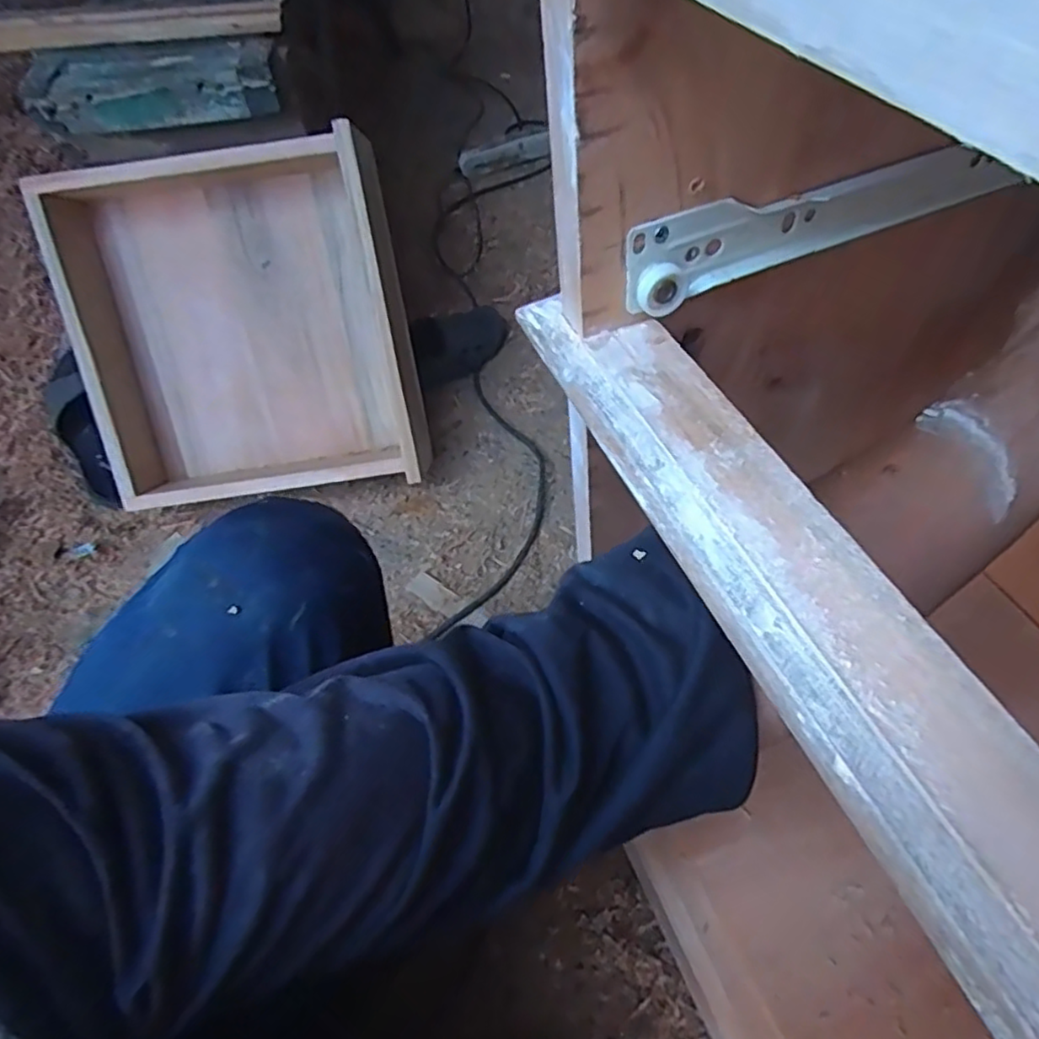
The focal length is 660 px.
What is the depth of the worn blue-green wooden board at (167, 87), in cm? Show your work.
Endpoints: (21, 98), (275, 78)
Physical size ≈ 27.1 cm
Size in pixels = √((275 − 21)² + (98 − 78)²) = 255 px
Distance = focal length × physical size ÷ size in pixels = 660 × 27.1 ÷ 255 = 70.1 cm
